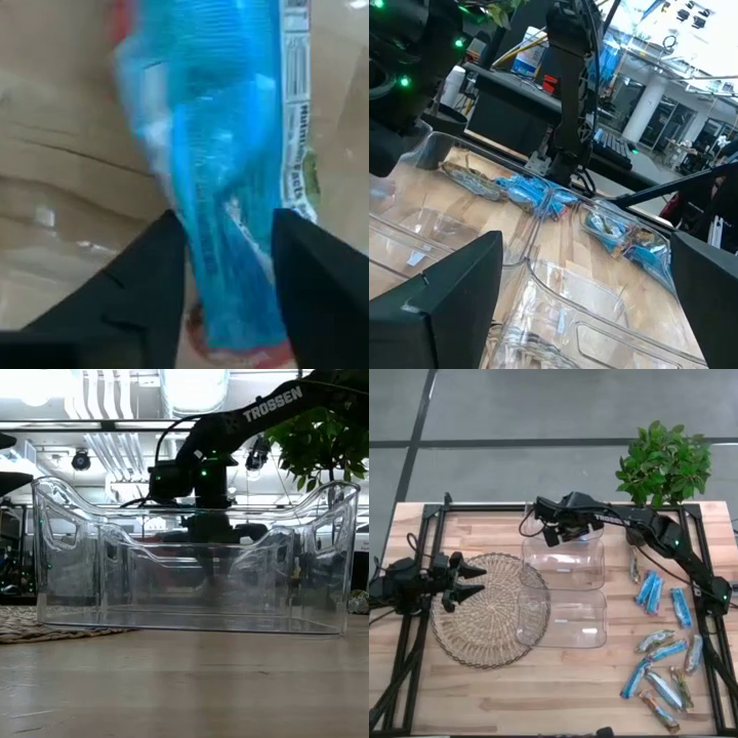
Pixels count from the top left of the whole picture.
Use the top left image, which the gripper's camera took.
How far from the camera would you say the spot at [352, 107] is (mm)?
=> 163mm.
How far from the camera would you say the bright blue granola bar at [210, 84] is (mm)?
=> 101mm.
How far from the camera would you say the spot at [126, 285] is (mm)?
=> 70mm.
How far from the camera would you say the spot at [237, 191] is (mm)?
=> 105mm.
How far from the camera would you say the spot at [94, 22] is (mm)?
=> 146mm.
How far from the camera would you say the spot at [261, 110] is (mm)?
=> 104mm.
